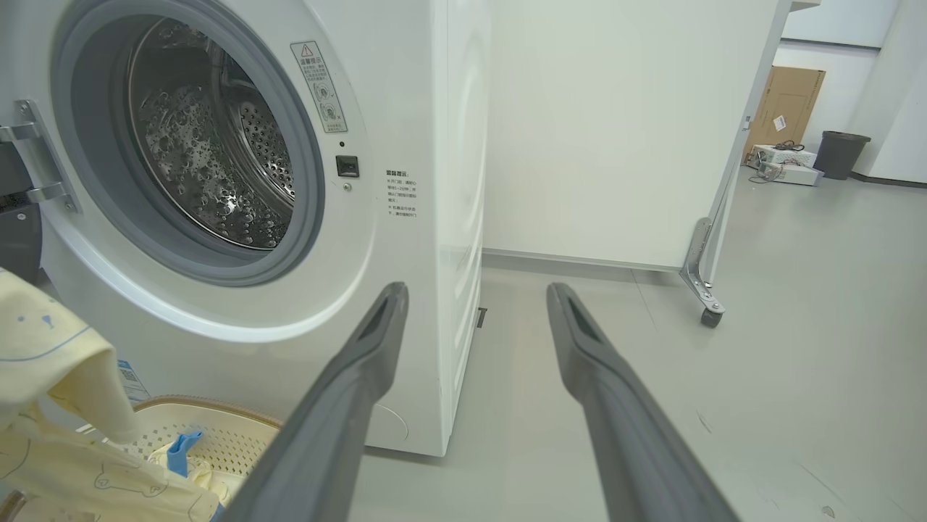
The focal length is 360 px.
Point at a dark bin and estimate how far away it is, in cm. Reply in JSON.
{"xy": [841, 151], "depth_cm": 207.7}
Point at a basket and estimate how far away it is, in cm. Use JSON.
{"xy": [238, 436], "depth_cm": 48.7}
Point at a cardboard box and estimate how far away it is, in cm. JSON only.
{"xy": [783, 109], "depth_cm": 223.9}
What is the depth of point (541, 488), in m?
0.530
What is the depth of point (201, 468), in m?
0.491
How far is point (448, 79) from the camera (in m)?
0.312
